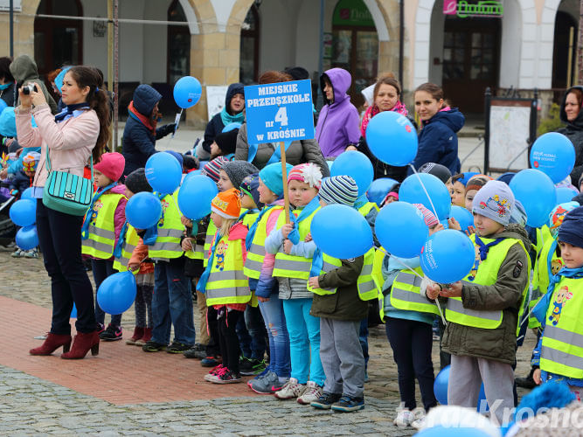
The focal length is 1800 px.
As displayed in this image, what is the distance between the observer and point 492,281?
9.60m

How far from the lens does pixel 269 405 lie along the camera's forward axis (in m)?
11.3

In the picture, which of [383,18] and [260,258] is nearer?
[260,258]

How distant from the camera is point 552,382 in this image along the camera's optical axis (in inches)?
202

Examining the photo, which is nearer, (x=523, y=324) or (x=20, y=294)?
(x=523, y=324)

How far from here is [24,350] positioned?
13.7 meters

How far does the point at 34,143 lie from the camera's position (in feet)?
43.9

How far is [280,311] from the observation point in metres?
12.0

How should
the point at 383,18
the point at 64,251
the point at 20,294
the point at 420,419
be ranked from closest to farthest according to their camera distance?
1. the point at 420,419
2. the point at 64,251
3. the point at 20,294
4. the point at 383,18

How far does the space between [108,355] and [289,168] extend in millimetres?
2459

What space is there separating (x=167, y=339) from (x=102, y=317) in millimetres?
1427

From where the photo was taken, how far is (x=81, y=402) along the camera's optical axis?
1104cm

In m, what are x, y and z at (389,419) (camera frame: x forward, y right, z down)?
(10.74, 0.58, 1.20)

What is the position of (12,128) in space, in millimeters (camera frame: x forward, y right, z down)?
(17729, -2739, -889)

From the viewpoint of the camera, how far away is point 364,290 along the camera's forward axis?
11.0 meters

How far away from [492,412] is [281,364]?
3.05 m

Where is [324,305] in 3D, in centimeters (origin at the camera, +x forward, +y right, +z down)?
(1105, 20, 53)

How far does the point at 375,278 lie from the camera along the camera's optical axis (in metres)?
11.1

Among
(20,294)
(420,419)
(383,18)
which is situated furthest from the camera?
(383,18)

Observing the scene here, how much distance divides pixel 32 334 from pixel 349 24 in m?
44.1

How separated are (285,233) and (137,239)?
3.39 meters

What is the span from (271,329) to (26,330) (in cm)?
371

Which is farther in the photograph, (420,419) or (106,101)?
(106,101)
